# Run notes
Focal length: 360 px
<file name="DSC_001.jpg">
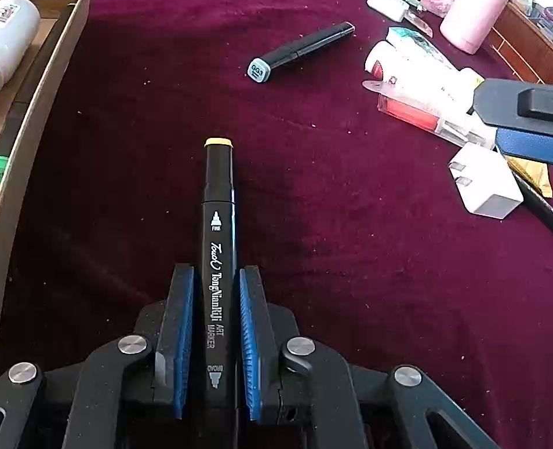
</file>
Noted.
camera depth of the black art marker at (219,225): 122mm
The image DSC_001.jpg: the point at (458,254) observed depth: 186mm
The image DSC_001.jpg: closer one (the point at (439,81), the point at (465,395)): the point at (465,395)
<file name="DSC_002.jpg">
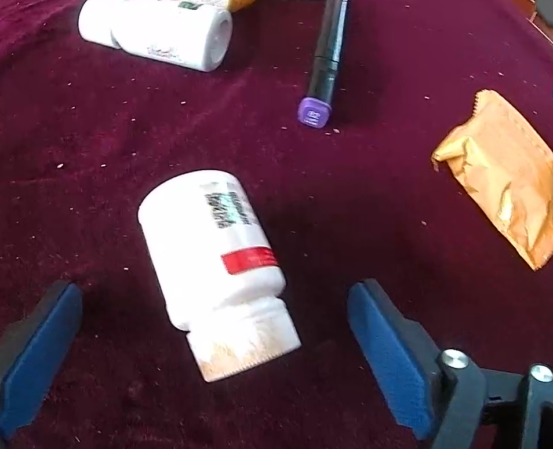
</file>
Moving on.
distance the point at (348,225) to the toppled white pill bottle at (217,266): 63mm
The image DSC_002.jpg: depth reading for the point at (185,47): 143mm
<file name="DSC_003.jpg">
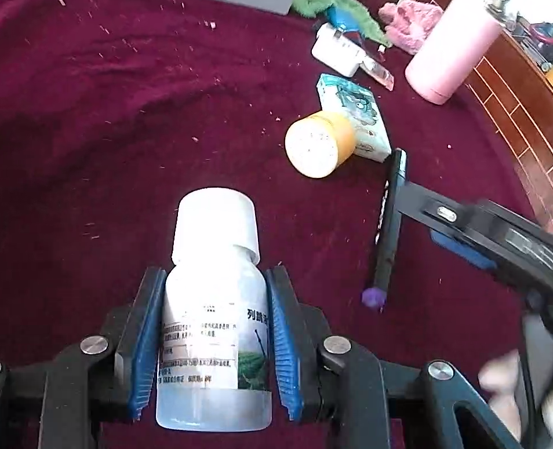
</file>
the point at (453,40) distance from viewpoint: 325mm
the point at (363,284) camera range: 212mm
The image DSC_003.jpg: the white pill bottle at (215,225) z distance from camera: 112mm
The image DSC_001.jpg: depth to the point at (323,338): 132mm
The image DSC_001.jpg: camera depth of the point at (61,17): 157mm
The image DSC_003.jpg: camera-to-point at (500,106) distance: 843mm
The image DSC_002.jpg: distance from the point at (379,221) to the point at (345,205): 15mm
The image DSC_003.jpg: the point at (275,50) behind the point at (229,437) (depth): 167mm
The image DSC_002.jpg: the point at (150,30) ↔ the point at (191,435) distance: 165mm
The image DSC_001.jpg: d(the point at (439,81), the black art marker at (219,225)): 229mm
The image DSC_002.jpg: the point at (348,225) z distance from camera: 134mm
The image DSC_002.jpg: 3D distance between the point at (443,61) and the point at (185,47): 165mm
